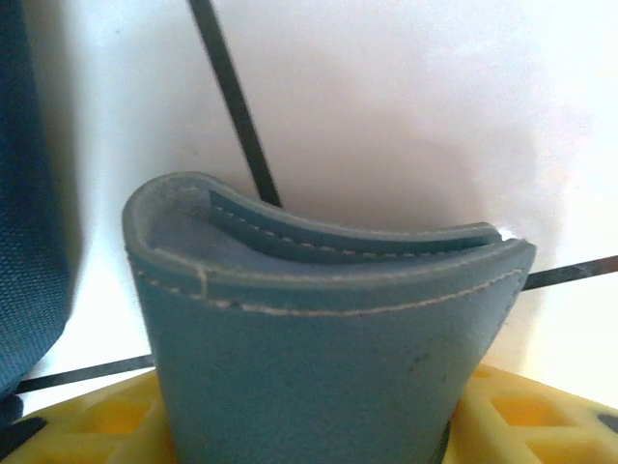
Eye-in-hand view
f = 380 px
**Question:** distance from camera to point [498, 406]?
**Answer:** 6.8 cm

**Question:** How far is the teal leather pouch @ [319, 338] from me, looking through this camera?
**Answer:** 4.7 cm

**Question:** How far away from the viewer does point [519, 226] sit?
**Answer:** 7.6 cm

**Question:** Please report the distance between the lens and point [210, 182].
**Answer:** 7.3 cm

